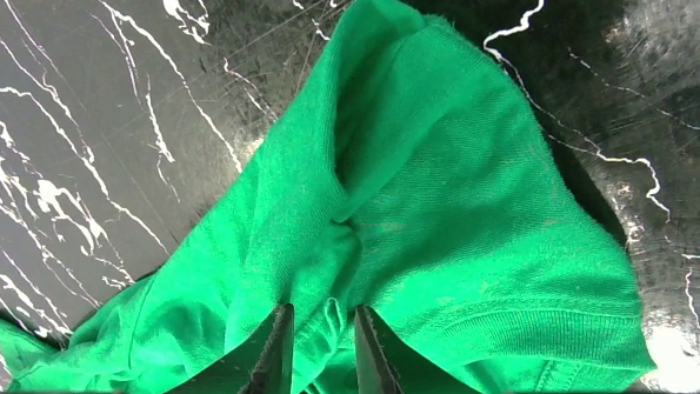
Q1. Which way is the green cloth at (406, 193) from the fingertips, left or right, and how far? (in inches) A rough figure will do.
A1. Just about 1 in to the right.

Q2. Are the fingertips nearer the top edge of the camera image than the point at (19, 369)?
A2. Yes.

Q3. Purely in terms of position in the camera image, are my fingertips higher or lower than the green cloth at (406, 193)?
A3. The fingertips are lower in the camera image.

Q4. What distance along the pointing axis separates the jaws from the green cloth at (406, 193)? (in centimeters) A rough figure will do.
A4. The green cloth at (406, 193): 3 cm.

